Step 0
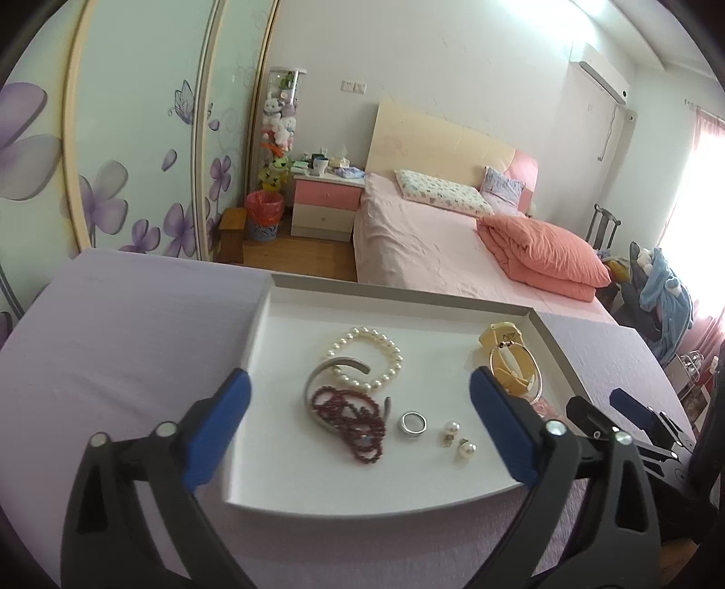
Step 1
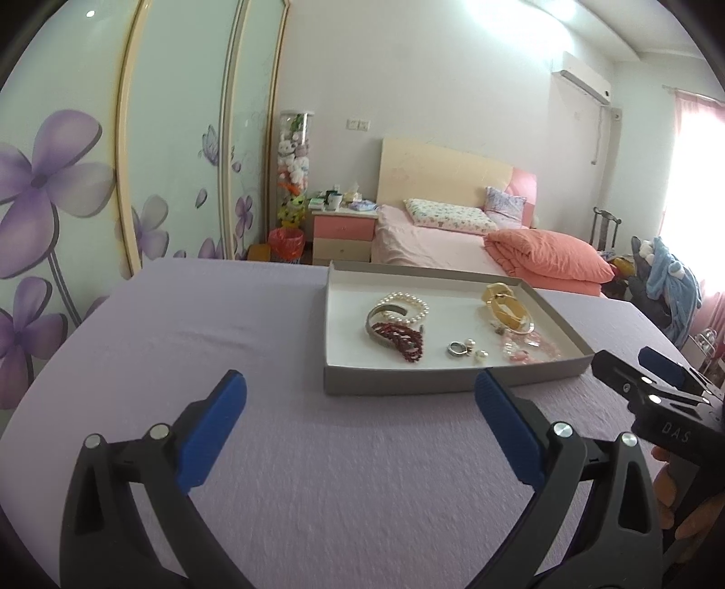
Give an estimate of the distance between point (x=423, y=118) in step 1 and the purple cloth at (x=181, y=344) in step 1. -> 2302 millimetres
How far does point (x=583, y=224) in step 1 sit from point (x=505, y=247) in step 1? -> 2014 millimetres
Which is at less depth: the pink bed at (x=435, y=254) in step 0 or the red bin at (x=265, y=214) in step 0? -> The pink bed
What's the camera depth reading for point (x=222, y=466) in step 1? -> 153 millimetres
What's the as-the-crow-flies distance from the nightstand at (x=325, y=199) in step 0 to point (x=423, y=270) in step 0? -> 1027 millimetres
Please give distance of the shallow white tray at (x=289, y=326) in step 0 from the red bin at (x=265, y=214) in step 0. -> 1592 millimetres
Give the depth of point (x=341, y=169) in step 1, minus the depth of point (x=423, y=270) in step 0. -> 1028 millimetres
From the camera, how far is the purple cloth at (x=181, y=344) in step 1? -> 252 millimetres
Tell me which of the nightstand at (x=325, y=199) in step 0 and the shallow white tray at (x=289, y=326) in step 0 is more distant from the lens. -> The nightstand
